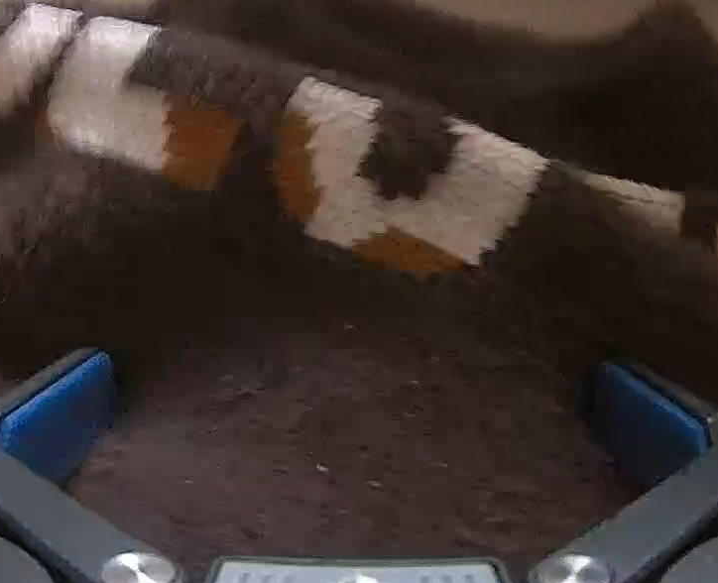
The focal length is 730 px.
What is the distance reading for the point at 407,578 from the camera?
6.1cm

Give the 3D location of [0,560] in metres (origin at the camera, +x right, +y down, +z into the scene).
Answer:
(-0.032, 0.025, 0.058)

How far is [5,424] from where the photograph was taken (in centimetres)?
9.4

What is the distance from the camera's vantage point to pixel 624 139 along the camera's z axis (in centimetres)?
19.3

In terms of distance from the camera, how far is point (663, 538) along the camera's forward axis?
0.216 ft

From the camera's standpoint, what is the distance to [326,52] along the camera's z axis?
0.219 meters

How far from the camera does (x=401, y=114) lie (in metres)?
0.167

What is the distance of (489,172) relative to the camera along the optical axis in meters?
0.162

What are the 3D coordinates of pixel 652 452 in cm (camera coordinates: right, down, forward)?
(4.6, 2.6, 10.8)

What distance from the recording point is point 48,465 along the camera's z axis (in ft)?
0.345

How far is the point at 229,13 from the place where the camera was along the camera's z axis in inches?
8.99
